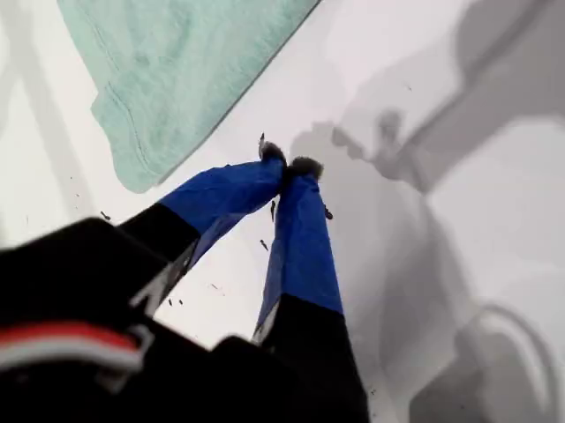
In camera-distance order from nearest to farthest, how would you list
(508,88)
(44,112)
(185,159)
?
(508,88) < (185,159) < (44,112)

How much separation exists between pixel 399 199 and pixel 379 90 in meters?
0.045

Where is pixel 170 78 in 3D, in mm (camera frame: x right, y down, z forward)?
(-61, -75, 245)

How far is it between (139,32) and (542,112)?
0.213m

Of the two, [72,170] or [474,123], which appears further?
[72,170]

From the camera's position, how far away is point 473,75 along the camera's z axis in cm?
15.6

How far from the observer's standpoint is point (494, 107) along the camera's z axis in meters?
0.153

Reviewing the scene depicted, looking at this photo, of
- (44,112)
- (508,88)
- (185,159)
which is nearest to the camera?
(508,88)

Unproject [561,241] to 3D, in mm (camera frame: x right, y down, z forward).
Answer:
(95, 10, 147)

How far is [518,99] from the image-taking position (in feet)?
0.488

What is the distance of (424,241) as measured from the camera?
0.175m

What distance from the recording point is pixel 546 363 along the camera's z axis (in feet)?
0.509

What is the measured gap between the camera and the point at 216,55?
0.223m

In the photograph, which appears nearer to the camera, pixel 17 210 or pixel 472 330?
pixel 472 330

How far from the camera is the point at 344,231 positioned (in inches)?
7.67

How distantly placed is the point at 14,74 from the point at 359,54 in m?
0.312

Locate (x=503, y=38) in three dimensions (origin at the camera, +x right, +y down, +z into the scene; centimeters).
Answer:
(7.6, -5.9, 14.9)

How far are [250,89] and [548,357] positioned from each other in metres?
0.168

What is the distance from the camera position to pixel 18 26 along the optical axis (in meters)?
0.346

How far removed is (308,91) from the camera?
0.196 metres

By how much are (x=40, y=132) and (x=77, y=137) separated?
0.054 meters

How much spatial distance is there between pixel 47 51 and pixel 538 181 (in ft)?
1.090

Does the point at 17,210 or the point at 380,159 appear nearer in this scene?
the point at 380,159
